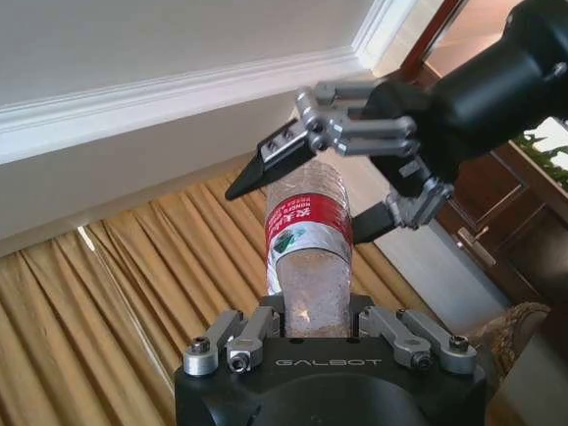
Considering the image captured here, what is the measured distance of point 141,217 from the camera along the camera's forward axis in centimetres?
252.7

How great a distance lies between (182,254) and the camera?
2478 millimetres

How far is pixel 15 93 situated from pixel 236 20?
1066mm

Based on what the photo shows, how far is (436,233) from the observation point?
2072 mm

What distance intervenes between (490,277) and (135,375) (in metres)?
1.862

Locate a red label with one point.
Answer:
(308,233)

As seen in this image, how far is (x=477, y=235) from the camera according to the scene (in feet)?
6.502

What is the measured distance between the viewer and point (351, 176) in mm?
2391

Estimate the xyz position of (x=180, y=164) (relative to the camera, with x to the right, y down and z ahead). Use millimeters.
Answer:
(-616, -291, 2335)

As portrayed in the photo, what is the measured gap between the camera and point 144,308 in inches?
86.17

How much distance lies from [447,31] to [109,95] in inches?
87.56

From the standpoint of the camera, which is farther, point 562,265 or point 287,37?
point 287,37

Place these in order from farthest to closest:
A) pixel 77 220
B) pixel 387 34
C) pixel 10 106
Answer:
pixel 387 34 → pixel 77 220 → pixel 10 106

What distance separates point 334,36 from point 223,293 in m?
1.896

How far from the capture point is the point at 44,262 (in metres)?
2.147

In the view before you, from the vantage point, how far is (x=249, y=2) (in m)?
1.943

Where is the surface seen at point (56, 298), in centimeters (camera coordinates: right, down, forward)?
(-120.1, 45.4, 206.4)

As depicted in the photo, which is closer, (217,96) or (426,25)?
(217,96)
